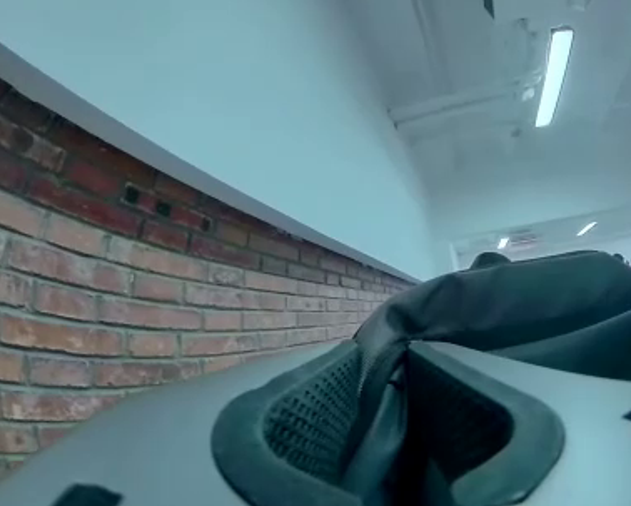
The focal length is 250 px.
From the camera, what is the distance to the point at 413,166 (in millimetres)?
2515

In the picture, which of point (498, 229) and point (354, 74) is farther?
point (498, 229)

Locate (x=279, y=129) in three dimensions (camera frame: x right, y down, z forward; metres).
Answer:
(-0.123, -0.371, 0.731)

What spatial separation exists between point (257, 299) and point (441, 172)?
10.570 ft

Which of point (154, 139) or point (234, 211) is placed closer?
point (154, 139)

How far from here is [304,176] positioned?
2.713 ft

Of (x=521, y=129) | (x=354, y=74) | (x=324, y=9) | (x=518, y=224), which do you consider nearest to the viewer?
(x=324, y=9)

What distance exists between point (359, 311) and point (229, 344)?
0.81 meters

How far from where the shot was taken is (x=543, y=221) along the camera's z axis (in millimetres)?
2370

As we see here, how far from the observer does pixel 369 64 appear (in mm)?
1595

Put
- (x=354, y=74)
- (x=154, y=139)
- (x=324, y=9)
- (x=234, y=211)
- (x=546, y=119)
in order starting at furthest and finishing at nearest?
(x=546, y=119), (x=354, y=74), (x=324, y=9), (x=234, y=211), (x=154, y=139)

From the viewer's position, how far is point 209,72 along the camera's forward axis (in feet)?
1.70

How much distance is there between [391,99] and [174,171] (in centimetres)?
217.3

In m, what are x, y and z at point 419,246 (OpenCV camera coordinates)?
(0.997, -0.051, 2.293)

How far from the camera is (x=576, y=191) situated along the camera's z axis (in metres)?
2.10

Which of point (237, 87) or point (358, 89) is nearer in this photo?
point (237, 87)

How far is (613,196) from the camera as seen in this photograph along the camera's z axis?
1796mm

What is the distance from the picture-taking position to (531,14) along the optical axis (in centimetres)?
73.4

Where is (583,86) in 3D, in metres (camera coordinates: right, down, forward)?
(2.800, -1.795, 1.357)

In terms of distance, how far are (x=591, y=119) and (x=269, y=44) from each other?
3.91m

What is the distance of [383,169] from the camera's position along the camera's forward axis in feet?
5.15

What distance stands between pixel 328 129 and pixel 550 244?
571.7 centimetres

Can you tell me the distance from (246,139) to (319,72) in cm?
62.9
